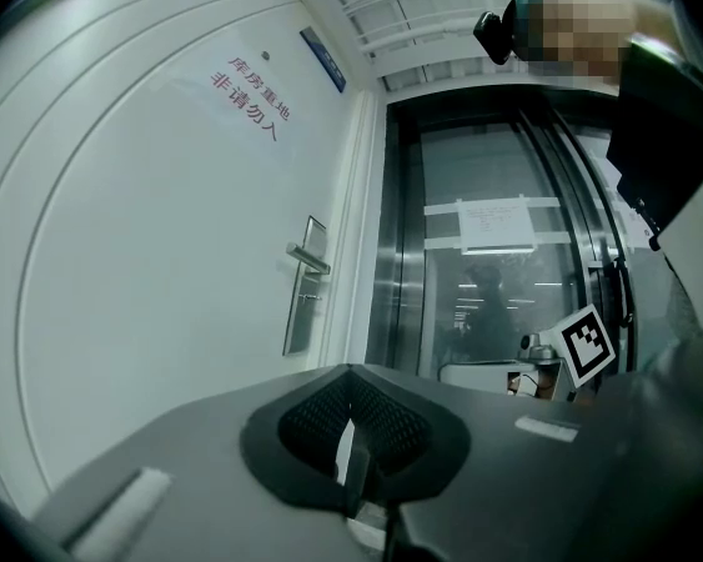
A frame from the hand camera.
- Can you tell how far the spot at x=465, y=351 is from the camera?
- About 64.3 cm
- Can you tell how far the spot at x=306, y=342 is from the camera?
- About 43.0 cm
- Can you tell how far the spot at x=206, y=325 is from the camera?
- About 24.0 cm
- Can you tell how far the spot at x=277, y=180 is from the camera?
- About 34.7 cm
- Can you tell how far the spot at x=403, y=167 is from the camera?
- About 89.4 cm
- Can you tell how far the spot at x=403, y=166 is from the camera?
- About 89.5 cm
